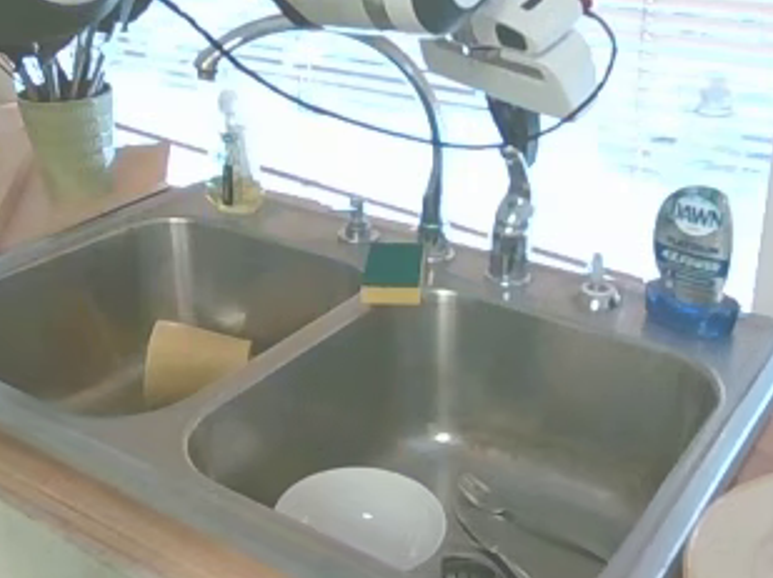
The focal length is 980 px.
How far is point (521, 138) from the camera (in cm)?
94.7
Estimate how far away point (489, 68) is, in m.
0.898
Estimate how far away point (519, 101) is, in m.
0.894
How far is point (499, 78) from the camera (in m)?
0.896
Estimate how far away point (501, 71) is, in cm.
88.5
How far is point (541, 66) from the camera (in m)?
0.821
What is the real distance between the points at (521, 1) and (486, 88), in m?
0.115
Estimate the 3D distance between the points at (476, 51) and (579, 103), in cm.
10.4
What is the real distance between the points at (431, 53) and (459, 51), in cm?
4.4
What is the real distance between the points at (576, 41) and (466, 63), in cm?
12.7
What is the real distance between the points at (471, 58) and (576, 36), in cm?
11.5
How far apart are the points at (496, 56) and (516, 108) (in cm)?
6.1
